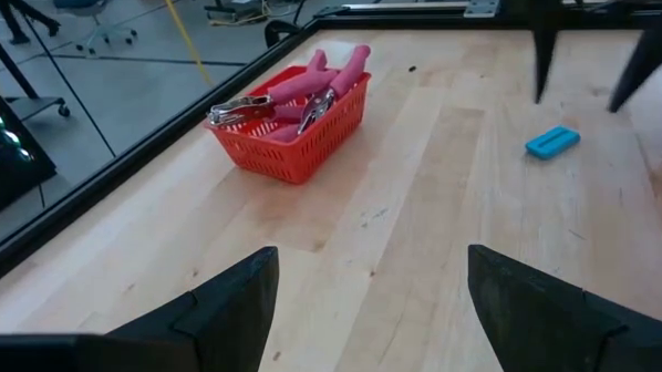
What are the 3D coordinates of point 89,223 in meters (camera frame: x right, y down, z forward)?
(-0.234, 0.036, 0.347)

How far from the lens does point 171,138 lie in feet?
1.47

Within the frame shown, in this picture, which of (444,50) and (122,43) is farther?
(122,43)

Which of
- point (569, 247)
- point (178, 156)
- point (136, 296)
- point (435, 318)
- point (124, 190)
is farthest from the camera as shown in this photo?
point (178, 156)

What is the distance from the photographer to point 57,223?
343 mm

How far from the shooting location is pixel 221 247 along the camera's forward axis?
29.6cm

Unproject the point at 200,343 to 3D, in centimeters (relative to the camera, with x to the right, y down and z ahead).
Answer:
(-2.2, 2.7, 6.1)

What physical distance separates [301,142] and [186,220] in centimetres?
12.8

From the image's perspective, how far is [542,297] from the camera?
0.232 feet

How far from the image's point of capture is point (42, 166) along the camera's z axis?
208.0 cm

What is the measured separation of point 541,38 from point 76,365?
0.32 metres

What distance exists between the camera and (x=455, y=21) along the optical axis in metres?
0.62

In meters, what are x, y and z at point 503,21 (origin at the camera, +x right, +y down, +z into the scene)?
(0.284, -0.271, 0.589)

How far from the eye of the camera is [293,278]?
261 millimetres

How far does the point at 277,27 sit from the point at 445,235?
562 mm

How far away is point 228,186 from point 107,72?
3.88 metres

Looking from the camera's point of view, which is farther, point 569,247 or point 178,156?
point 178,156

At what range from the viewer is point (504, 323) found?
0.08 meters

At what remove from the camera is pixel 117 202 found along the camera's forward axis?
368 mm

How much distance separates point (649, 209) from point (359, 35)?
1.747 ft

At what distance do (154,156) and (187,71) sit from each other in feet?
10.31

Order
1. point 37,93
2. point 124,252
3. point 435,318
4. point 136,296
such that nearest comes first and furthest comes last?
1. point 435,318
2. point 136,296
3. point 124,252
4. point 37,93

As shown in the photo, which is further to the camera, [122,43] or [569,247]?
[122,43]
